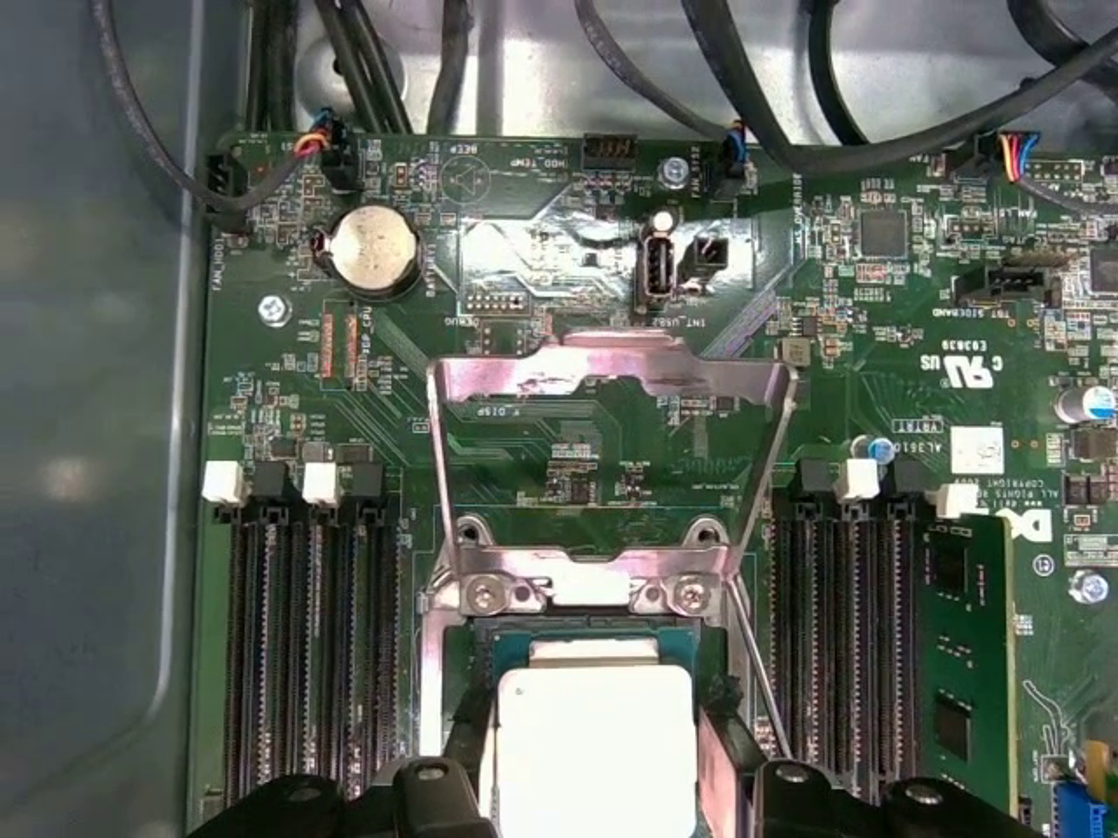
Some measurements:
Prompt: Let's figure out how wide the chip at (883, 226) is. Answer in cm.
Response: Around 1.1 cm.

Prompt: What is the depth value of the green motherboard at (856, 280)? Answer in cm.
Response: Around 16.9 cm.

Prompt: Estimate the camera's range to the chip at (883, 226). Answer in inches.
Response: Around 6.7 in.

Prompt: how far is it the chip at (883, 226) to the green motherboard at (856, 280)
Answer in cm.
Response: Around 1.5 cm.

